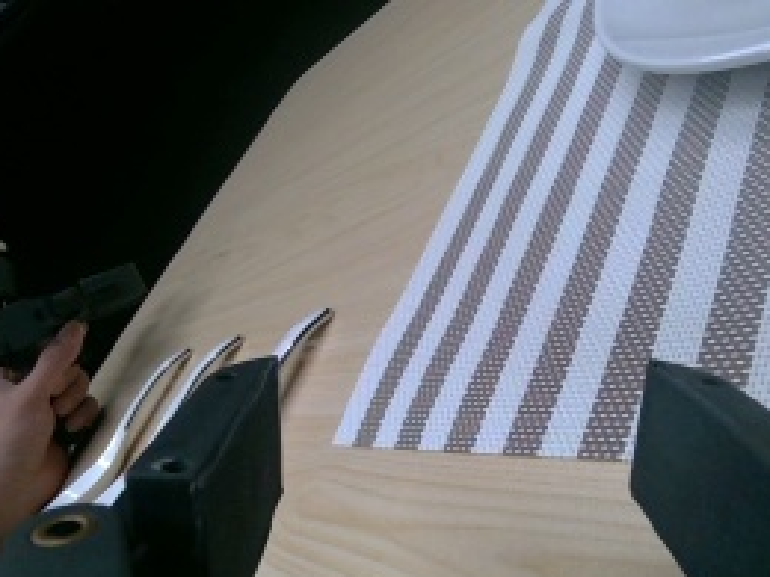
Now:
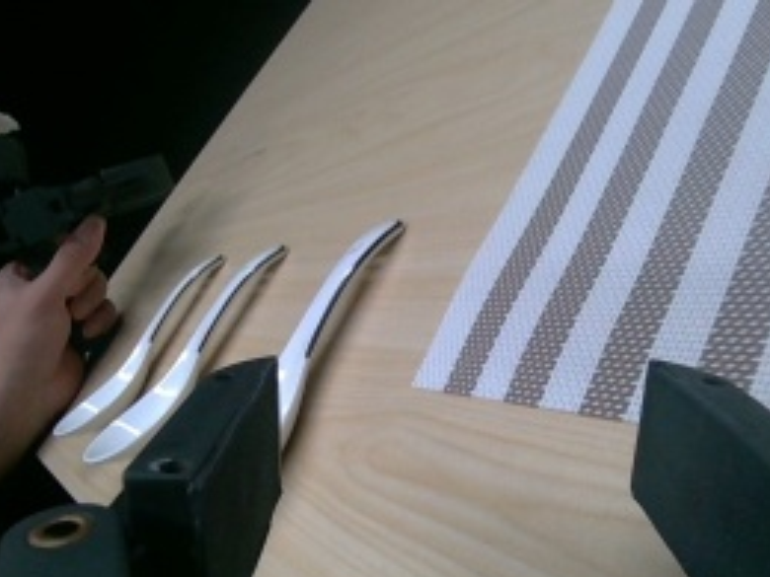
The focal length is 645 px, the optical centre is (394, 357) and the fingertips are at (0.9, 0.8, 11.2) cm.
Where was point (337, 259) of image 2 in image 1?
[280, 342]
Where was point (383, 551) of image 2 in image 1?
out of view
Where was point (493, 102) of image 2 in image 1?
[402, 204]
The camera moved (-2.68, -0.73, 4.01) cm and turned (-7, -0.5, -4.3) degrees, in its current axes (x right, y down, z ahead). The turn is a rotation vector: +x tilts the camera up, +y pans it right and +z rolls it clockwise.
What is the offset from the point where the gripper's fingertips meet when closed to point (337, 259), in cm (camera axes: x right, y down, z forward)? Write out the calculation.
Same point in image 1: (280, 342)
Lens distortion: small
Corrected for the turn = (280, 342) rotated by (7, 0.5, 4.3) degrees = (289, 254)
Shift in x = 289 - 337 = -48 px
Pixels from centre = 289 - 394 = -105 px
Depth = (focal length * move right - pixels from centre * move ahead) / shift = (645 * (-2.68) - (-105) * 4.01) / (-48) = (-1728.6 - (-421.05)) / (-48) = -1307.55 / (-48) = 27.2 cm
Right of the camera = (x - centre x) * depth / focal length = (337 - 394) * 27.2 / 645 = -2.4 cm
Down from the camera = (y - centre y) * depth / focal length = (259 - 357) * 27.2 / 645 = -4.1 cm
Offset = (right, down, depth) - fingertips = (-2.4, -4.1, 27.2) - (0.9, 0.8, 11.2) = (-3.3, -4.9, 16.0) cm
Between the fingers? no
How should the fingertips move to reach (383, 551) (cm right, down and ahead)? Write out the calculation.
Same point in image 1: out of view, so can't triangulate
Estimated depth ≈ 16.0 cm
Right of the camera = (x - centre x) * depth / focal length = (383 - 394) * 16.0 / 645 = -0.3 cm
Down from the camera = (y - centre y) * depth / focal length = (551 - 357) * 16.0 / 645 = 4.8 cm
Offset = (right, down, depth) - fingertips = (-0.3, 4.8, 16.0) - (0.9, 0.8, 11.2) = (-1.2, 4.0, 4.8) cm
Between the fingers? no
